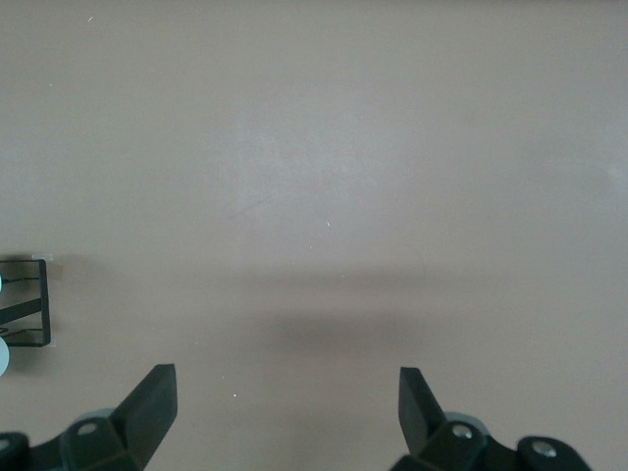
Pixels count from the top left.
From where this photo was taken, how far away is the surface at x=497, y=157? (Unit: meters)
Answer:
0.546m
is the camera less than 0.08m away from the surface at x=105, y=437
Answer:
No
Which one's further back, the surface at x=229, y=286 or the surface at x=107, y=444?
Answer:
The surface at x=229, y=286
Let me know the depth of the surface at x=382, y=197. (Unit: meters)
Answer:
0.552m
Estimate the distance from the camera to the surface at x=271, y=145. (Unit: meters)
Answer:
0.549m
